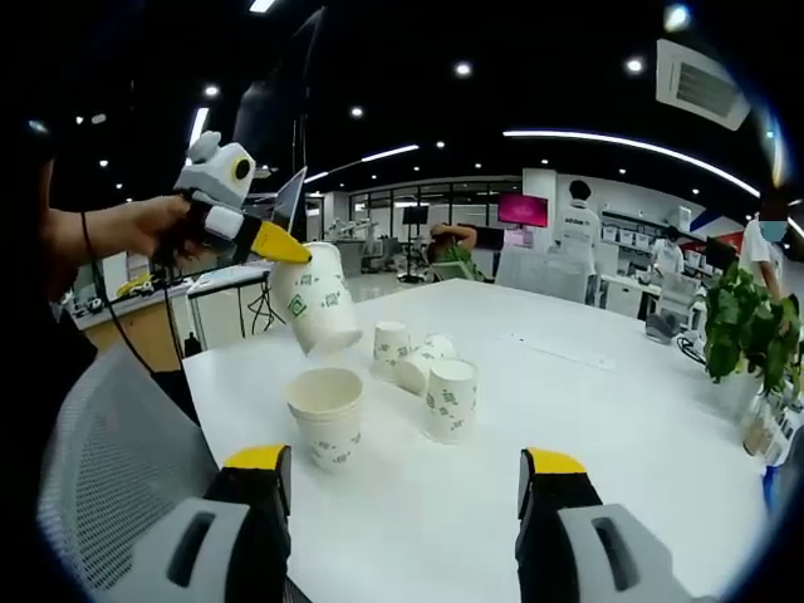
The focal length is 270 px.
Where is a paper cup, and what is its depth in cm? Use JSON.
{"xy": [454, 377], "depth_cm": 27.1}
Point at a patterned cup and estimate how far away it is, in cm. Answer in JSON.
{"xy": [392, 339], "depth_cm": 39.8}
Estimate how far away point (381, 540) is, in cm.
16.5
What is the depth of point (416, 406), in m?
0.35
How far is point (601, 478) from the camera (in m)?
0.20
